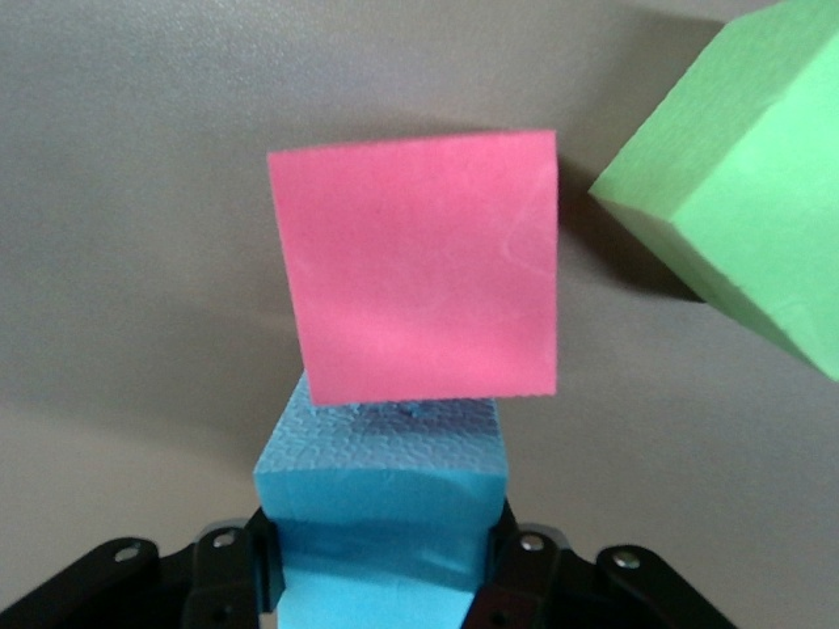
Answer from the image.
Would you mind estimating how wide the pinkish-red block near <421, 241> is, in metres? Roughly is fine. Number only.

0.06

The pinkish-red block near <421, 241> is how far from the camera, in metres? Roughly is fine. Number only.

0.11

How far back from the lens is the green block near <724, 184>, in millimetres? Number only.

103

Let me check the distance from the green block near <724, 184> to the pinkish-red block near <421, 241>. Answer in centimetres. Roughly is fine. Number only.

6

